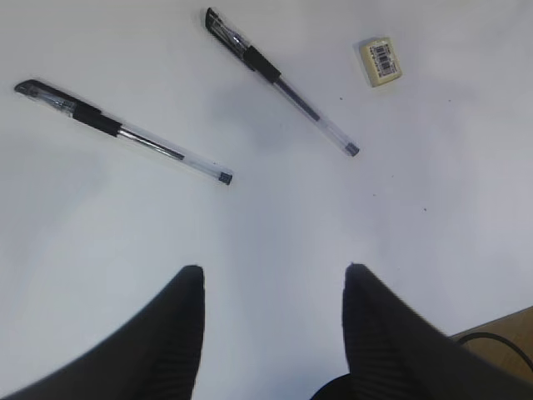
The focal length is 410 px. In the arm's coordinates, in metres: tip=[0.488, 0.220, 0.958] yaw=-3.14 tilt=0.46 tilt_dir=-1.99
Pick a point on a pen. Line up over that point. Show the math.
Pen: at (34, 89)
Going straight down, the gripper lands at: (221, 241)
Error right in the picture ≈ -0.123 m
Error up in the picture ≈ 0.100 m
Picture right, in the arm's axes = (cos(yaw), sin(yaw)) = (cos(-3.14), sin(-3.14)) = (-1.000, -0.002)
Picture up, in the arm's axes = (-sin(yaw), cos(yaw)) = (0.002, -1.000)
Move = error right × picture right + error up × picture up = -0.123 × (-1.000, -0.002) + 0.100 × (0.002, -1.000) = (0.123, -0.100) m
New position = tip + move = (0.488, 0.220) + (0.123, -0.100) = (0.611, 0.120) m
Length of the move = √(0.123² + (-0.100)²) = 0.159 m
Lined up before moving (within 0.02 m)? 0.159 ≥ 0.02, so no
